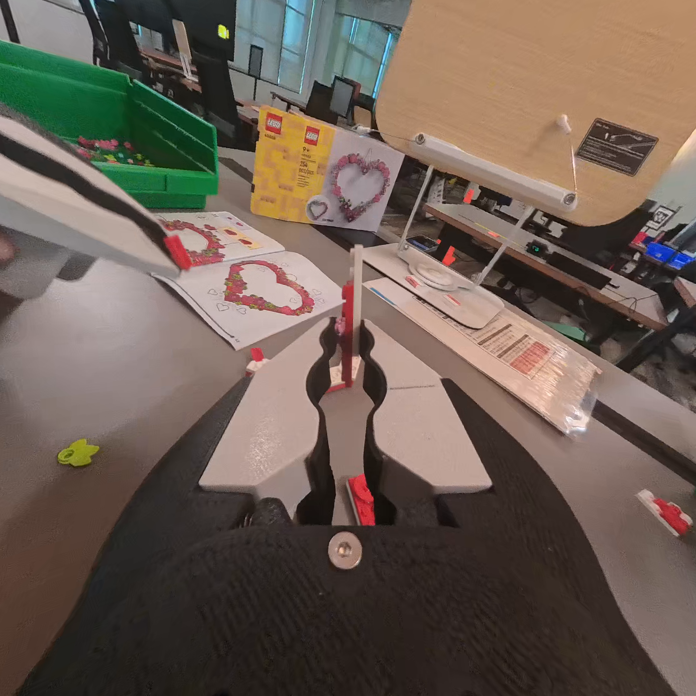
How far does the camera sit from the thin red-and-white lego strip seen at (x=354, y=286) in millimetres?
123 millimetres.
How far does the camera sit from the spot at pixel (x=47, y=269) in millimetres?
130 millimetres.
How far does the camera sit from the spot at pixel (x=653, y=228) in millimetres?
4525 millimetres.
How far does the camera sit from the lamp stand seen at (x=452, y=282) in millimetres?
474 millimetres.
